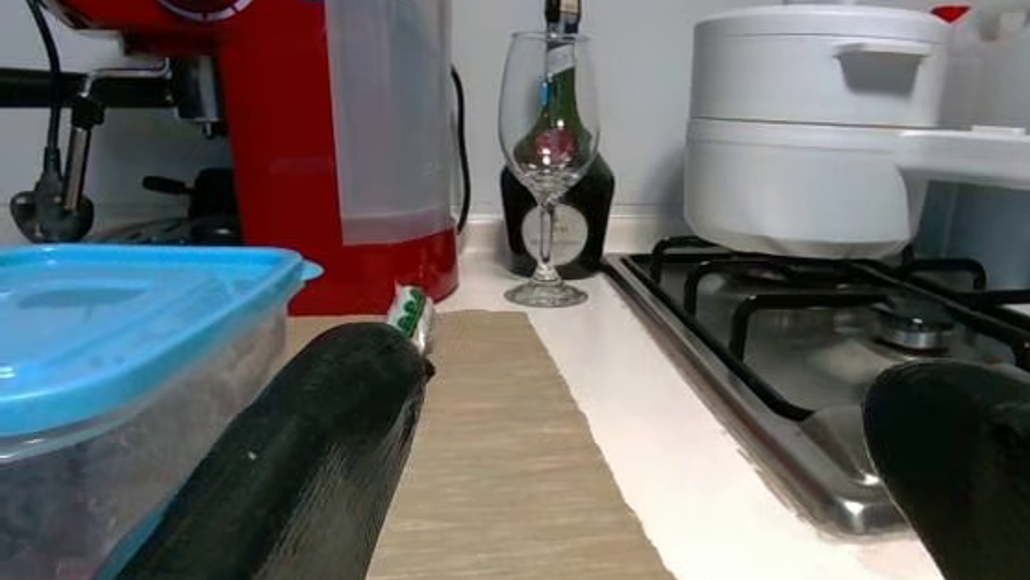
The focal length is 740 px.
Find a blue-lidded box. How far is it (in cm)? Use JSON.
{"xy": [134, 347], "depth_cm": 18.8}
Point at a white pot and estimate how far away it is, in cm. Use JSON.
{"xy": [797, 63], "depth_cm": 49.3}
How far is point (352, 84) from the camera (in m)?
0.469
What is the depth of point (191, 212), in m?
0.625
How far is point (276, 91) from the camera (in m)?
0.460
